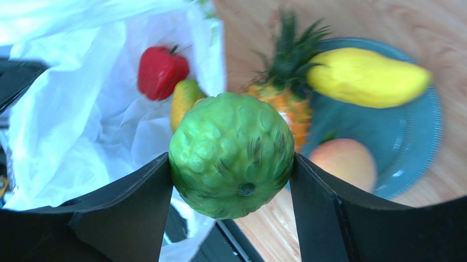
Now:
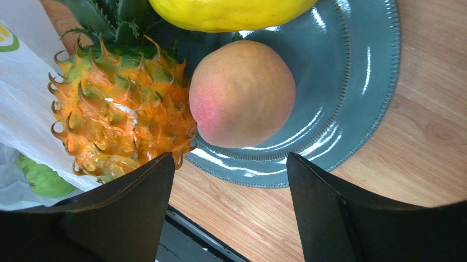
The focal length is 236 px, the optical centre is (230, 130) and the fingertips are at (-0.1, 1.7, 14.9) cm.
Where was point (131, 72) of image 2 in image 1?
[295, 104]
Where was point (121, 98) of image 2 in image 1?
[287, 115]
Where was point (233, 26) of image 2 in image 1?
[353, 99]
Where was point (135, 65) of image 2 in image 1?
[297, 101]
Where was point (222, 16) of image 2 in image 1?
[352, 94]
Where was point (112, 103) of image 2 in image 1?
[282, 115]
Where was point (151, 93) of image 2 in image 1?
[300, 118]
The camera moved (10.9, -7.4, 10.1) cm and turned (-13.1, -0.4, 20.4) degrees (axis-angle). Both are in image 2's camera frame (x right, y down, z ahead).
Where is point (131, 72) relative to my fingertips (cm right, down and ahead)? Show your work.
Match in image 1: (295, 104)
Lens distortion: small
Without the rotation = (295, 104) rotated by (13.1, 0.4, -20.4) degrees = (277, 25)
Parallax in x = 277 − 131 = 146 px
Pixels from centre = 277 − 230 = 47 px
Depth = (focal length × move right − pixels from centre × move ahead) / parallax = (236 × 10.9 − 47 × 10.1) / 146 = (2572.4 − 474.7) / 146 = 2097.7 / 146 = 14.4 cm
Right of the camera = (x − centre x) × depth / focal length = (131 − 230) × 14.4 / 236 = -6.0 cm
Down from the camera = (y − centre y) × depth / focal length = (72 − 130) × 14.4 / 236 = -3.5 cm
Offset = (right, down, depth) − fingertips = (-6.0, -3.5, 14.4) − (-0.1, 1.7, 14.9) = (-5.9, -5.2, -0.5) cm
Would closing now pinch that exact spot? no
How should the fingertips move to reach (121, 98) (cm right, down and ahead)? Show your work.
Match in image 1: (287, 115)
Lens distortion: small
Without the rotation = (287, 115) rotated by (13.1, 0.4, -20.4) degrees = (273, 39)
Parallax in x = 273 − 121 = 152 px
Pixels from centre = 273 − 230 = 43 px
Depth = (focal length × move right − pixels from centre × move ahead) / parallax = (236 × 10.9 − 43 × 10.1) / 152 = (2572.4 − 434.3) / 152 = 2138.1 / 152 = 14.1 cm
Right of the camera = (x − centre x) × depth / focal length = (121 − 230) × 14.1 / 236 = -6.5 cm
Down from the camera = (y − centre y) × depth / focal length = (98 − 130) × 14.1 / 236 = -1.9 cm
Offset = (right, down, depth) − fingertips = (-6.5, -1.9, 14.1) − (-0.1, 1.7, 14.9) = (-6.4, -3.6, -0.8) cm
Would closing now pinch that exact spot? no
